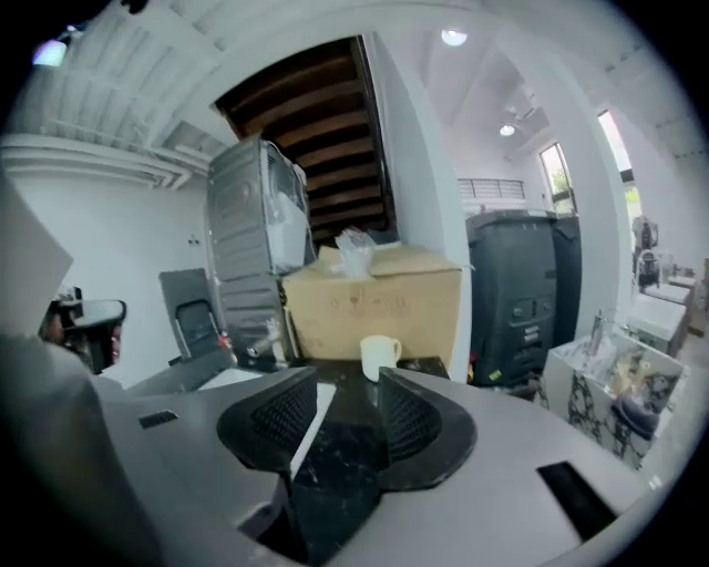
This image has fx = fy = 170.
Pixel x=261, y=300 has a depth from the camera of 84.9 centimetres.
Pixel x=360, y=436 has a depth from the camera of 24.4 centimetres.
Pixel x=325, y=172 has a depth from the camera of 174.1 centimetres.
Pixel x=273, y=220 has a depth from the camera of 83.6 centimetres.
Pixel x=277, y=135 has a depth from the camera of 126.4 centimetres.
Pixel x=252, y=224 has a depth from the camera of 78.8 centimetres.
